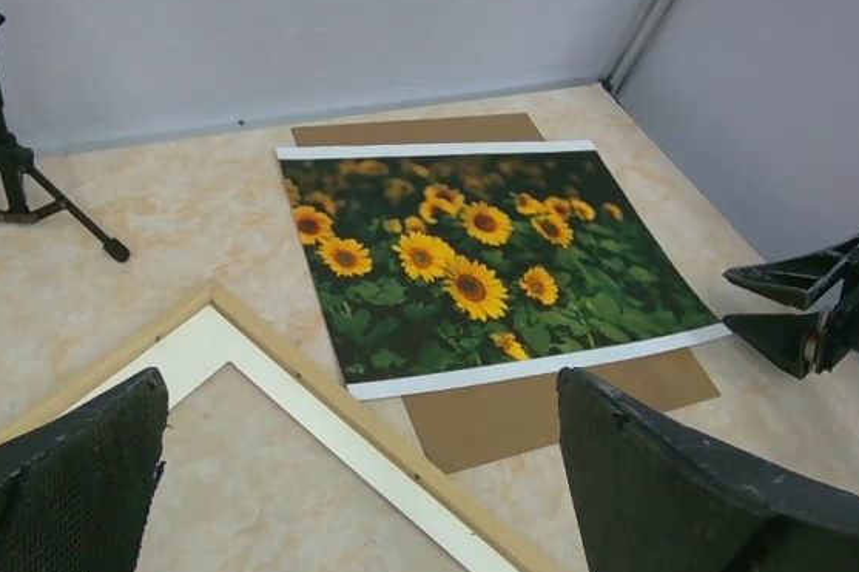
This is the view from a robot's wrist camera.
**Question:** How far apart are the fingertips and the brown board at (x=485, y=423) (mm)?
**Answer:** About 425 millimetres

